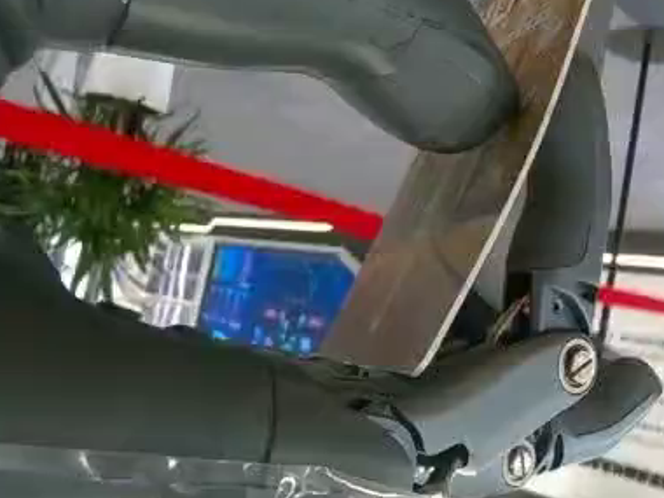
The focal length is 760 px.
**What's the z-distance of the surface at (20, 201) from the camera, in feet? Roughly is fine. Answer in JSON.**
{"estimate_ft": 9}

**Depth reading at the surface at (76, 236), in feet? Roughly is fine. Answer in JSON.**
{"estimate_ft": 9}

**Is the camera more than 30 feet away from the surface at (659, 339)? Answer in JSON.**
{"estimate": false}

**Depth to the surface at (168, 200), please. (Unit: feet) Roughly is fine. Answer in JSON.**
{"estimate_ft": 9}

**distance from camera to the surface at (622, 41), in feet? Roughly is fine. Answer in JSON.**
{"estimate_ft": 8}

